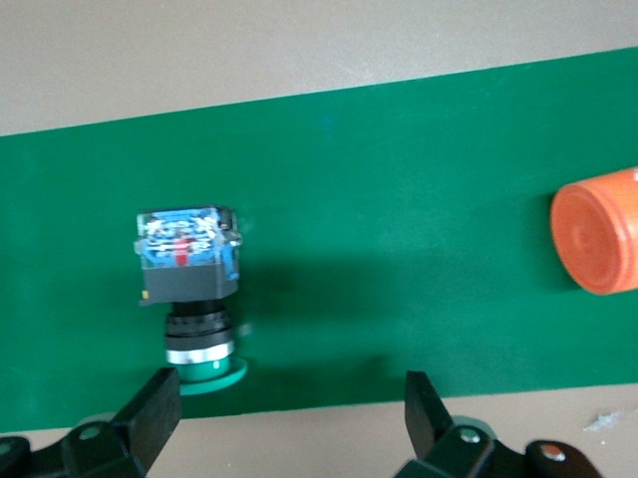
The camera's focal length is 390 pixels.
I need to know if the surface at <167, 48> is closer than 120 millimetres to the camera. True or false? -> false
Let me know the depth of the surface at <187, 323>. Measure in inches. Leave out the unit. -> 6.3
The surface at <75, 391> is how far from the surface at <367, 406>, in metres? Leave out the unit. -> 0.173
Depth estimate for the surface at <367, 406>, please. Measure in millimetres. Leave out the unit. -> 260
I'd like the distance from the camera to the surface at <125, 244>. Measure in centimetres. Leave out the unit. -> 18.2
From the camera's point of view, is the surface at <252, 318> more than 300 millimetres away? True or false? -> false
